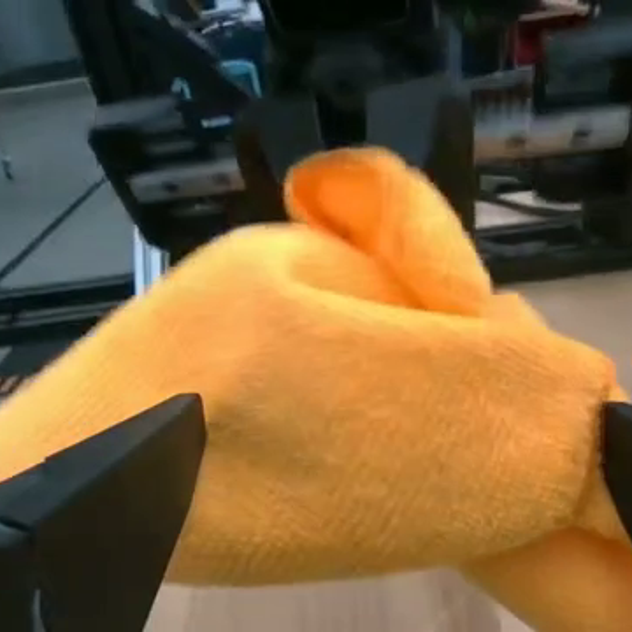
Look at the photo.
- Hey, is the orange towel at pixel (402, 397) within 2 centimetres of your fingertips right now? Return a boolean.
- true
